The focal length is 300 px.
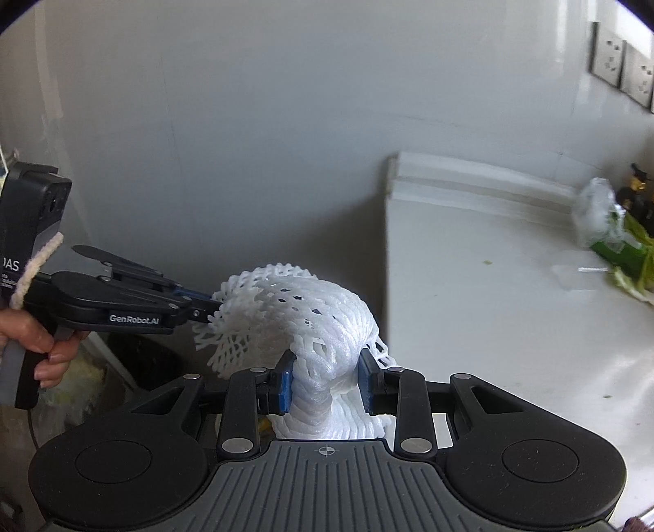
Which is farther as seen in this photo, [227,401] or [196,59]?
[196,59]

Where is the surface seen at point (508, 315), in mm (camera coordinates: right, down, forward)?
(157, 26, 234)

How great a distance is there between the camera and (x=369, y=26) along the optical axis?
255 millimetres

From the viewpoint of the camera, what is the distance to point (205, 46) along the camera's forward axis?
286 millimetres

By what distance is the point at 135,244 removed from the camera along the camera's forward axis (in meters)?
0.553

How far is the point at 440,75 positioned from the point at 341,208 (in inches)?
9.23

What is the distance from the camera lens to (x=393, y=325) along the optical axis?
0.227 meters

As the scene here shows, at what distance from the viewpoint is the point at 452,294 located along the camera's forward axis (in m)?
0.253

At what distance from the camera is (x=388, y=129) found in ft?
1.114

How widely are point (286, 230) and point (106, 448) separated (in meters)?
0.447

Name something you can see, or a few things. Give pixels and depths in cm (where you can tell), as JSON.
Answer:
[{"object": "lacy net", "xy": [241, 332]}, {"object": "dark bin", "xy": [143, 360], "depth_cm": 83.1}, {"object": "white counter", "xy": [490, 307], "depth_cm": 24.1}]

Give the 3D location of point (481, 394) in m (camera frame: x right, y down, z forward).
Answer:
(0.043, 0.031, 0.076)

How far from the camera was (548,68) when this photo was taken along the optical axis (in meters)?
0.229

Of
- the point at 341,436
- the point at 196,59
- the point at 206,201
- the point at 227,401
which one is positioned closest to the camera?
the point at 227,401

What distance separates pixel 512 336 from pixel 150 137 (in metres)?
0.552

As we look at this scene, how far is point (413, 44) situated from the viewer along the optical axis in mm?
261

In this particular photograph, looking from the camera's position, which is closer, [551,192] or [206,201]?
[551,192]

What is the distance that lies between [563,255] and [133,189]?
2.292 feet
